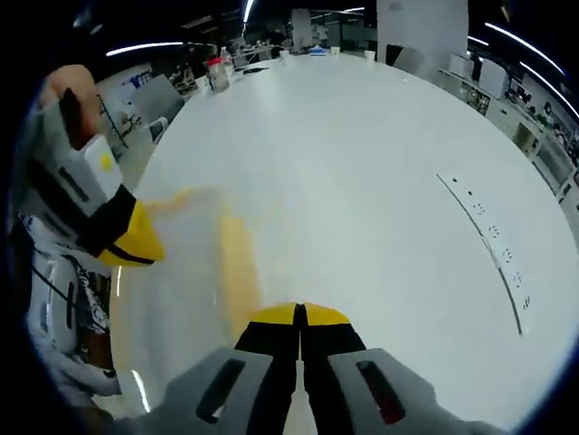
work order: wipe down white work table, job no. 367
Operator: Which is farther away in this picture, point x=454, y=292 or the wide table @ x=362, y=154? Return JSON.
Robot: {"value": "wide table @ x=362, y=154"}
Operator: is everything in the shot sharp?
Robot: no, there's motion blur on the left
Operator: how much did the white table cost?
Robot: there's no way to tell the table's price from this photo.
Operator: Is point x=206, y=140 farther from the camera than point x=360, y=298? Return JSON.
Robot: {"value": true}
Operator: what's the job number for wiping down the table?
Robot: the job number is 367.
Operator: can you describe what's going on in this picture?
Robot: a big white table fills most of a wide fisheye view, with a yellow-tipped gripper at the bottom and another hand-held one on the left. near the left side there's a blurry, see-through thing with yellow edges. the far end of the table has a jar with a red lid and some cups, with a cluttered indoor workspace behind.
Operator: Where along the depth axis is the blurred yellow latch @ x=237, y=272, counting from the camera in meters? No need to be exact. Return JSON.
Robot: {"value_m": 0.19}
